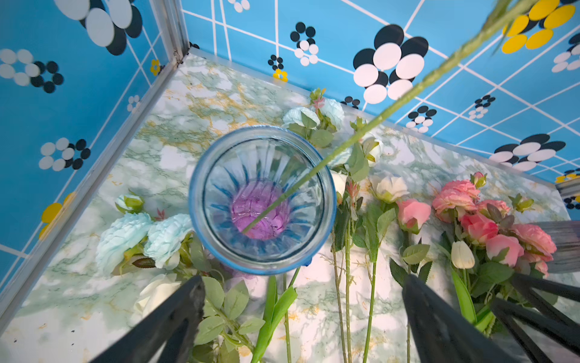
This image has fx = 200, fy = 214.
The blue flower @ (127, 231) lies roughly 25.5 centimeters from the fingertips.
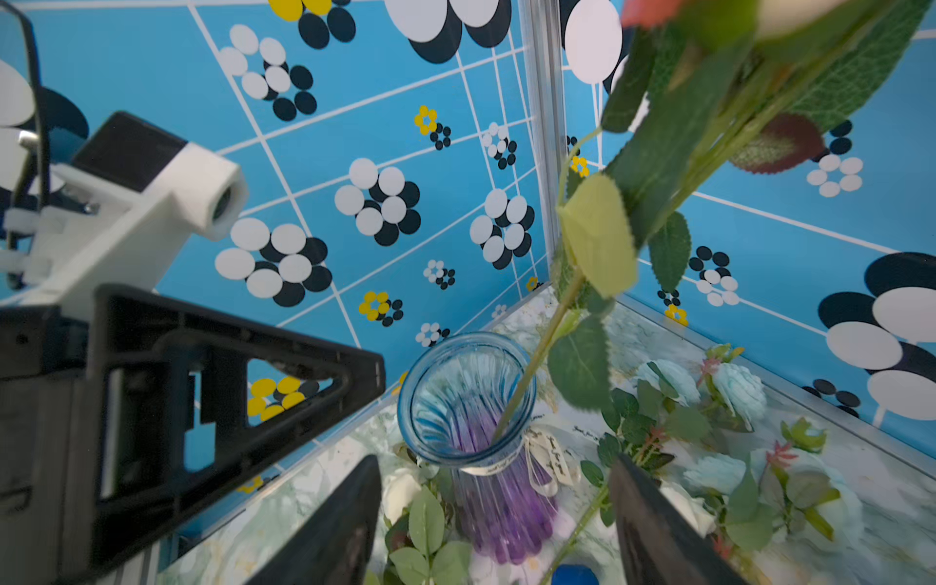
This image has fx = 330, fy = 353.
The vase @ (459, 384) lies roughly 18.4 centimeters from the fingertips.
